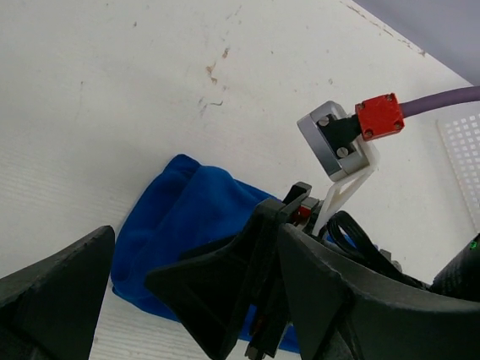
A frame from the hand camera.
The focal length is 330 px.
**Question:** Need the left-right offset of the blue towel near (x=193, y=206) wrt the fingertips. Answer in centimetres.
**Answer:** left by 1.2 cm

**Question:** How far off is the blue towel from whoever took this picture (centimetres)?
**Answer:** 33.0 cm

